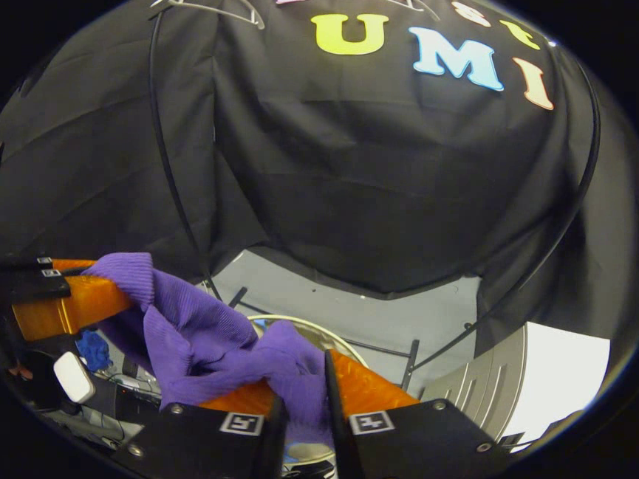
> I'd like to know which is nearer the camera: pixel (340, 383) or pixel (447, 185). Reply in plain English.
The closer one is pixel (340, 383).
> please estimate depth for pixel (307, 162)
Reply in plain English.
It's 895 millimeters away.
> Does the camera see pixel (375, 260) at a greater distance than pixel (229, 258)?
no
